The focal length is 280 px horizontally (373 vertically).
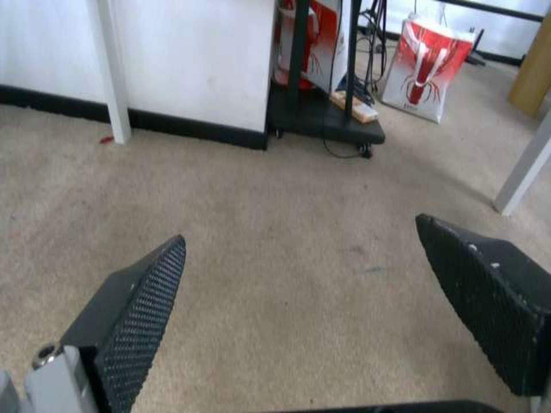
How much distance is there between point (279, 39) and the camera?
100.3cm

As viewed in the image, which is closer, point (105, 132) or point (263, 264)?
point (263, 264)

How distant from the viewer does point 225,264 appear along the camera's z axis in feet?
1.939

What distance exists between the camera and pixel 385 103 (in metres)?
1.392

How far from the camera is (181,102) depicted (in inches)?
33.56

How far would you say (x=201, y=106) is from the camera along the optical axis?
85.9cm

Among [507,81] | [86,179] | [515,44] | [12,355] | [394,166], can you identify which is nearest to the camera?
[12,355]

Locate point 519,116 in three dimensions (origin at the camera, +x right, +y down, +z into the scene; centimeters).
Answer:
(141.9, -42.9, 162.4)

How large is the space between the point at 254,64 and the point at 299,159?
262 mm

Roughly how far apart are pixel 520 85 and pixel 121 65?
86.14 inches

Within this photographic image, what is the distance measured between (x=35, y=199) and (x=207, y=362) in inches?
20.48

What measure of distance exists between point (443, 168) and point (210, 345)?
38.36 inches

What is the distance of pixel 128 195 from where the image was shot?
68.5 centimetres

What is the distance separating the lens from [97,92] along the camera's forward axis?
847 mm

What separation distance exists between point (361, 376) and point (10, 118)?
1089mm

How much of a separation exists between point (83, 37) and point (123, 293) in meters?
0.941

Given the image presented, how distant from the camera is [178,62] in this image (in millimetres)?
796

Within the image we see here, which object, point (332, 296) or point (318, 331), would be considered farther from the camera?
point (332, 296)

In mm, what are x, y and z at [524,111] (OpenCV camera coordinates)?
(1506, -469, 1688)

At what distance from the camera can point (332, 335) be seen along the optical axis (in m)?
0.519

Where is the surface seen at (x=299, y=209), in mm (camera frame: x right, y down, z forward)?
(59, -8, 748)

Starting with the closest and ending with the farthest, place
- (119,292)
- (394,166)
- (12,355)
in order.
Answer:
(119,292), (12,355), (394,166)

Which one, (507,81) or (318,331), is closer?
(318,331)
